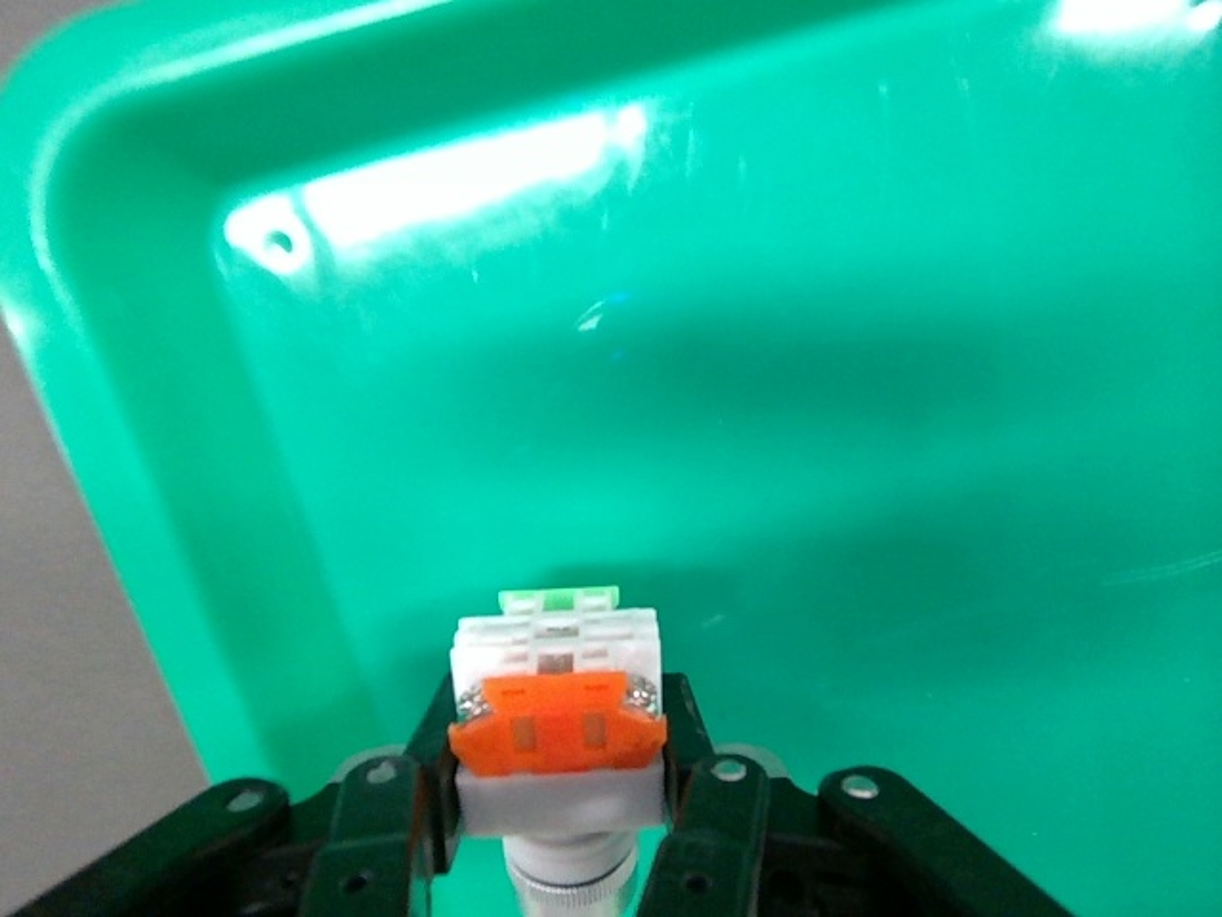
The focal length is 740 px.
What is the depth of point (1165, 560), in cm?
16.4
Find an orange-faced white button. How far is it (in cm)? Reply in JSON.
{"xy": [558, 713], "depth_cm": 11.9}
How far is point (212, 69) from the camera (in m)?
0.123
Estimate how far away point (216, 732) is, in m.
0.155
